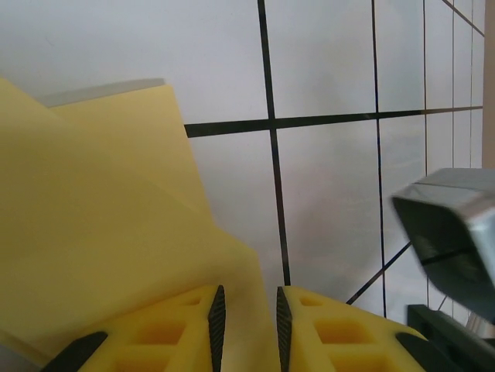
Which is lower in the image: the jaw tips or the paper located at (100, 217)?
In the image, the jaw tips appear lower than the paper located at (100, 217).
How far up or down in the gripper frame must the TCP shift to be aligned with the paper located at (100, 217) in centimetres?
Should be 3.5 cm up.
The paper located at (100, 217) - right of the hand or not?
no
